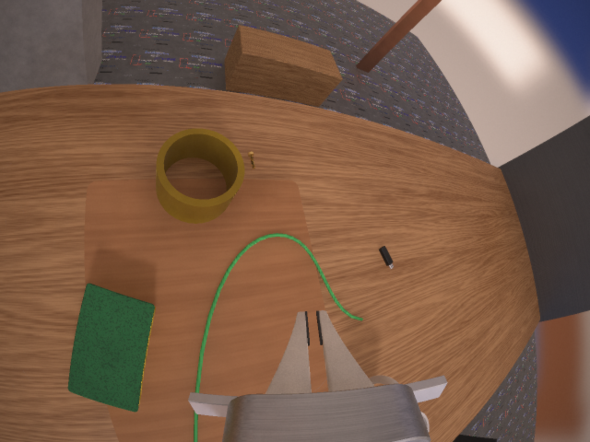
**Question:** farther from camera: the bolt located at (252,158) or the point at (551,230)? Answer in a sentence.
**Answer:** Ranking the bolt located at (252,158) and the point at (551,230) by depth, the farther comes out as the point at (551,230).

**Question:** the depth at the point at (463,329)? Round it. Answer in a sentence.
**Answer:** Along the camera's viewing axis, the point at (463,329) is 0.44 m out.

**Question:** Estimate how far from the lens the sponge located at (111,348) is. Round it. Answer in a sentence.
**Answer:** The photo places the sponge located at (111,348) at a depth of 0.17 m.

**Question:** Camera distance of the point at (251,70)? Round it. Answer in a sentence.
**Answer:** Relative to the camera, the point at (251,70) sits at a depth of 1.40 m.

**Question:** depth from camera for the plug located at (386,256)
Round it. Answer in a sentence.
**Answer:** Relative to the camera, the plug located at (386,256) sits at a depth of 0.39 m.

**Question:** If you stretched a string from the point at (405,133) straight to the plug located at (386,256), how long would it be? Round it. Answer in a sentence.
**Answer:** The distance of the point at (405,133) from the plug located at (386,256) is about 0.32 m.

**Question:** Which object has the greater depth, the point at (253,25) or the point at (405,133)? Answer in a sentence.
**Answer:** Of the point at (253,25) and the point at (405,133), the one with the larger depth is the point at (253,25).

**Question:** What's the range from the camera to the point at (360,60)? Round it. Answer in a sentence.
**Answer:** The point at (360,60) has a depth from the camera of 2.32 m.

